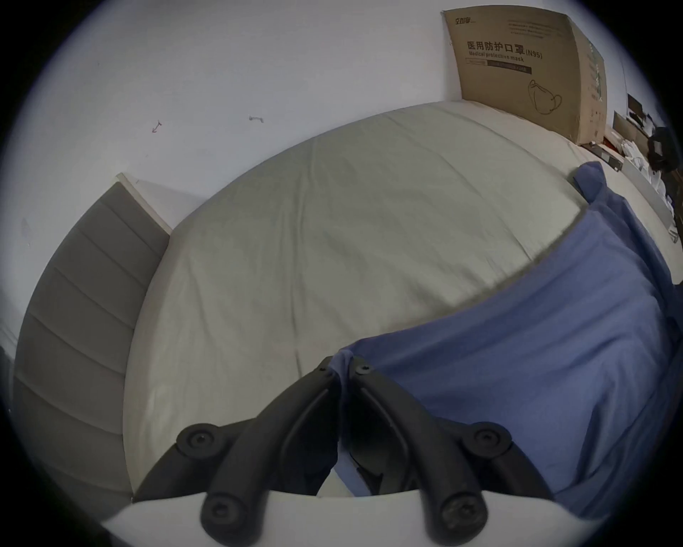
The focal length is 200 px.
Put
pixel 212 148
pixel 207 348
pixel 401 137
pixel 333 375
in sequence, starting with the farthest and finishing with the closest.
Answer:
pixel 212 148 → pixel 401 137 → pixel 207 348 → pixel 333 375

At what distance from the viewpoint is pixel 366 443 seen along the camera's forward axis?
0.234 feet

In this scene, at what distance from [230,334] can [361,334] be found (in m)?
0.170

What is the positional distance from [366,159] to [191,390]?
0.506 meters

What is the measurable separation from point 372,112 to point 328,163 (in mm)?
473

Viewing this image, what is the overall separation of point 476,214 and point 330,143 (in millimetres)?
485

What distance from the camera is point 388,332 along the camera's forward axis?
171 mm

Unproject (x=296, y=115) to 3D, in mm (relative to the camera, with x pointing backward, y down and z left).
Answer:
(-581, -583, 166)

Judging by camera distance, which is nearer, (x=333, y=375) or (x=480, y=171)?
(x=333, y=375)

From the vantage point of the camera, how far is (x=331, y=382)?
0.082 meters

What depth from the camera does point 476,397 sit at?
109 millimetres

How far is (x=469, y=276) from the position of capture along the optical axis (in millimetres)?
172

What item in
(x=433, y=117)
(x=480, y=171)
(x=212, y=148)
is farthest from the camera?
(x=212, y=148)

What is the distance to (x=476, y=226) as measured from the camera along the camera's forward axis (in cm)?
20.0

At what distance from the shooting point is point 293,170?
47.3cm

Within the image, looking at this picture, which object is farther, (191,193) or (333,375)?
(191,193)

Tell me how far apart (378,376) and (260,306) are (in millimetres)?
194

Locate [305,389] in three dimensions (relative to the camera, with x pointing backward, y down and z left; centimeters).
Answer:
(-7.5, 4.8, 1.5)

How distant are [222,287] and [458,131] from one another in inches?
24.11

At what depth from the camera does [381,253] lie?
22.2cm

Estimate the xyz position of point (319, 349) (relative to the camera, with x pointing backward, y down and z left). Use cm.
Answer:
(-18.2, 7.0, 2.1)

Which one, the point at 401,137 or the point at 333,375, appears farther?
the point at 401,137

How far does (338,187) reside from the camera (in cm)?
33.9
